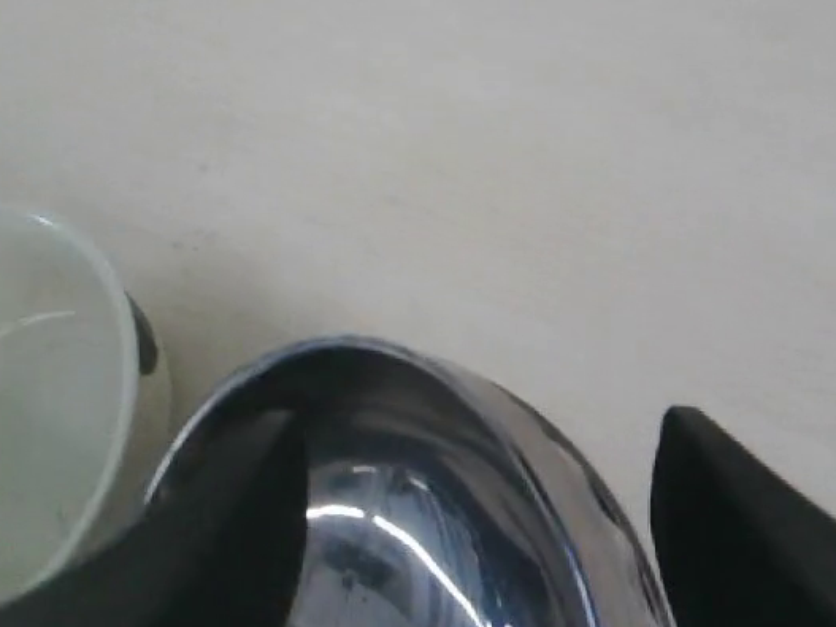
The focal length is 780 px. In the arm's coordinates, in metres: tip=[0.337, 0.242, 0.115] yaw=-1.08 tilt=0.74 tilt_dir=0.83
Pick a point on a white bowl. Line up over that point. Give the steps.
White bowl: at (40, 416)
Going straight down, the gripper lands at: (582, 494)
Error right in the image ≈ -0.192 m
Error up in the image ≈ 0.028 m
Image right, in the arm's axes = (cos(yaw), sin(yaw)) = (cos(-1.08), sin(-1.08)) = (0.471, -0.882)
Image up, in the arm's axes = (-sin(yaw), cos(yaw)) = (0.882, 0.471)
Move = error right * image right + error up * image up = -0.192 * (0.471, -0.882) + 0.028 * (0.882, 0.471) = (-0.066, 0.183) m
New position = tip + move = (0.337, 0.242) + (-0.066, 0.183) = (0.271, 0.425) m
Length of the move = sqrt((-0.066)^2 + 0.183^2) = 0.195 m
Already lined up (within 0.02 m)? 0.195 >= 0.02, so no
